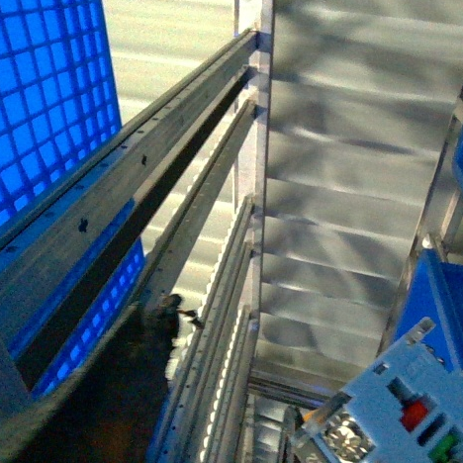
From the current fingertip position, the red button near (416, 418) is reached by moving nineteen millimetres to the right, three millimetres down and twenty-six millimetres back.
